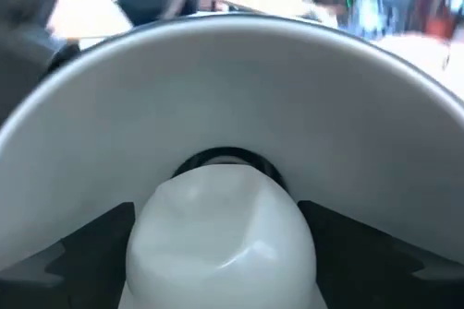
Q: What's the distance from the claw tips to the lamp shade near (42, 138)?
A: roughly 65 millimeters
